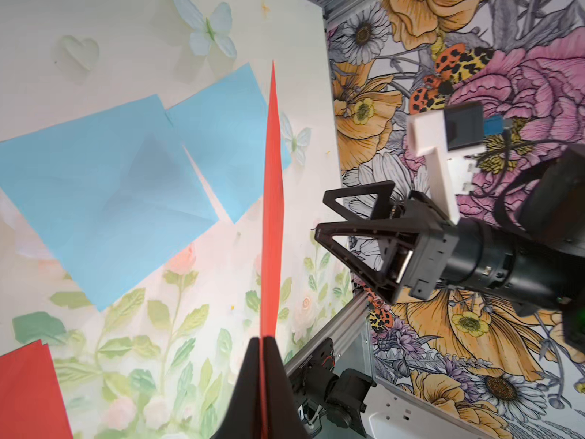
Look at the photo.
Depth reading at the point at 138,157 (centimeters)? About 29.0 cm.
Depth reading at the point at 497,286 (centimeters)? About 23.6 cm.
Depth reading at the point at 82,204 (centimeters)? About 24.8 cm.
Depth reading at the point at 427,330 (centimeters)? About 70.1 cm.
